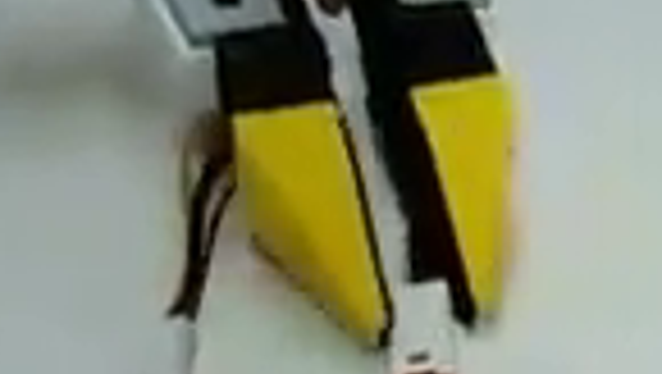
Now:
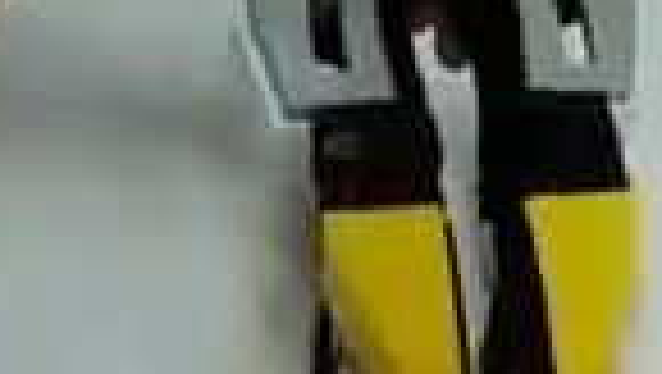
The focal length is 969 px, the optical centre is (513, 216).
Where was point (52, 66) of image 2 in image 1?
out of view
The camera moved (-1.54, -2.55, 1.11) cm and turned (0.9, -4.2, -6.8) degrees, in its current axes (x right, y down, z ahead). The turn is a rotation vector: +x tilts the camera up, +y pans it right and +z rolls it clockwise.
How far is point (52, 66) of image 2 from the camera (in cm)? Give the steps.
In image 1: out of view, so can't triangulate
Estimated depth ≈ 34.0 cm
